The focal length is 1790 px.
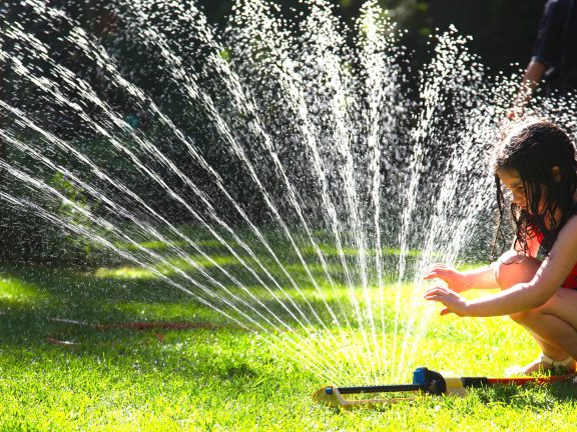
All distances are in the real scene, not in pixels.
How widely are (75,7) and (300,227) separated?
4280mm

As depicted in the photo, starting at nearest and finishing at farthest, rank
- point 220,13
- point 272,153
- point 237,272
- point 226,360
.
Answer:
point 226,360 < point 237,272 < point 272,153 < point 220,13

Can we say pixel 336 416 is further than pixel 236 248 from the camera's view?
No

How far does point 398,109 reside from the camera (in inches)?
867

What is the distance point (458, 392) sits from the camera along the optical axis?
234 inches

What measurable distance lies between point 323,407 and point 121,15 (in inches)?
488

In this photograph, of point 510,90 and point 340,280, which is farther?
point 510,90

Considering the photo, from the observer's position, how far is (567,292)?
6.20m

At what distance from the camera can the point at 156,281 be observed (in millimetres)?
11464

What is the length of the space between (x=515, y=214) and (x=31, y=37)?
1044cm

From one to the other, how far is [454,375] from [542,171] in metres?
0.82

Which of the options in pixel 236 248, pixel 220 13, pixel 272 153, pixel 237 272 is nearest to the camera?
pixel 237 272

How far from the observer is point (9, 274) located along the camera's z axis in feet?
38.1

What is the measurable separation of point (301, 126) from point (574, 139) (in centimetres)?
433

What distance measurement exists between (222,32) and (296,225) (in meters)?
8.58

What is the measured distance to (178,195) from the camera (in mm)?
18223

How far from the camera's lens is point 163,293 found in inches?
423

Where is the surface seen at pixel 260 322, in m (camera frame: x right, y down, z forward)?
(-0.14, 0.55, 9.23)

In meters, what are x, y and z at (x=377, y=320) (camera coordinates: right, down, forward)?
(0.46, 0.54, 9.32)

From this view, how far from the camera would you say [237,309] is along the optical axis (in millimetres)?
9821

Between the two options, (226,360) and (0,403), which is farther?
(226,360)

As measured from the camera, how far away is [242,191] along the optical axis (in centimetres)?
1938

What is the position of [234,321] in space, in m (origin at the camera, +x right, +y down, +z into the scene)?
(-0.27, 0.54, 9.16)
